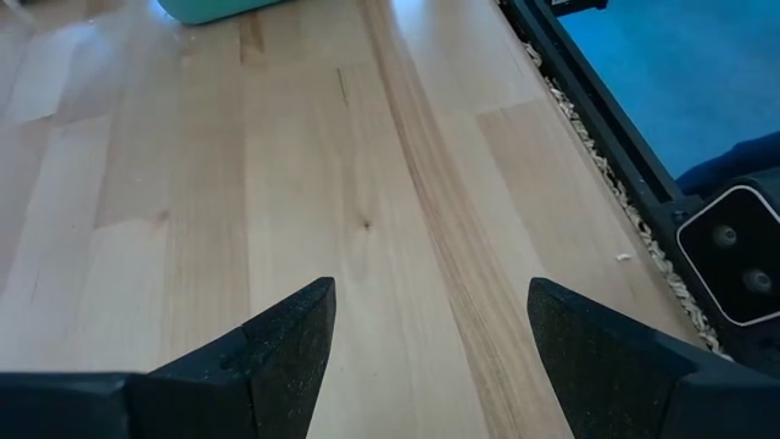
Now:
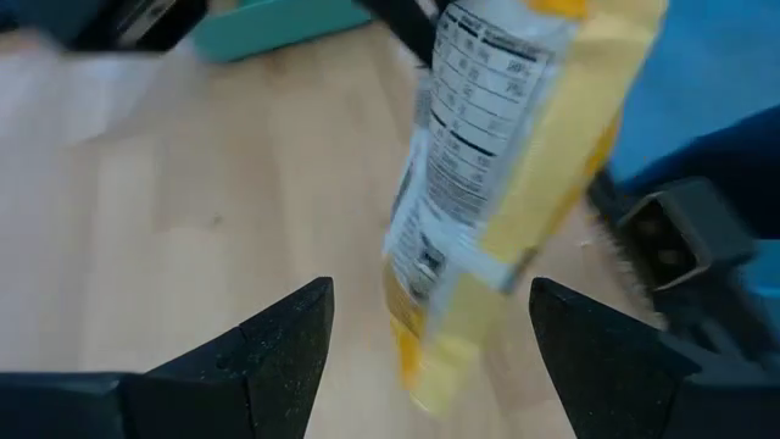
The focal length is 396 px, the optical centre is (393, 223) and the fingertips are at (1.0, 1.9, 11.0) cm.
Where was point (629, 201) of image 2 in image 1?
[687, 201]
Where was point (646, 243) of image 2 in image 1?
[718, 259]
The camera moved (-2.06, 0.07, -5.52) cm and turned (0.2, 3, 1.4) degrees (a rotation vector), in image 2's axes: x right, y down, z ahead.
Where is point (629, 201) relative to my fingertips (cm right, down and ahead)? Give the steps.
In image 1: (687, 201)
Lens distortion: small
Corrected for the turn = (687, 201) rotated by (-0.2, -3, -1.4) degrees = (655, 196)
Disparity in x = 655 − 629 = 26 px
Pixels from centre = 655 − 393 = 262 px
Depth = (focal length × move right − pixels from centre × move ahead) / disparity = (396 × (-2.06) − 262 × (-5.52)) / 26 = (-815.76 − (-1446.24)) / 26 = 630.48 / 26 = 24.2 cm
Right of the camera ≈ 14.6 cm
Down from the camera ≈ -1.3 cm
From the fingertips = (right, down, depth) − fingertips = (14.6, -1.3, 24.2) − (1.0, 1.9, 11.0) = (13.6, -3.2, 13.2) cm
Is that point where the fingertips would close? no
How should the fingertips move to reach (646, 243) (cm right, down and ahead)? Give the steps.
In image 1: (718, 259)
Lens distortion: small
Corrected for the turn = (718, 259) rotated by (-0.2, -3, -1.4) degrees = (686, 252)
Disparity in x = 686 − 646 = 40 px
Pixels from centre = 686 − 393 = 293 px
Depth = (focal length × move right − pixels from centre × move ahead) / disparity = (396 × (-2.06) − 293 × (-5.52)) / 40 = (-815.76 − (-1617.36)) / 40 = 801.6 / 40 = 20.0 cm
Right of the camera ≈ 12.9 cm
Down from the camera ≈ 1.0 cm
From the fingertips = (right, down, depth) − fingertips = (12.9, 1.0, 20.0) − (1.0, 1.9, 11.0) = (11.9, -0.9, 9.0) cm
Is that point where the fingertips would close? no
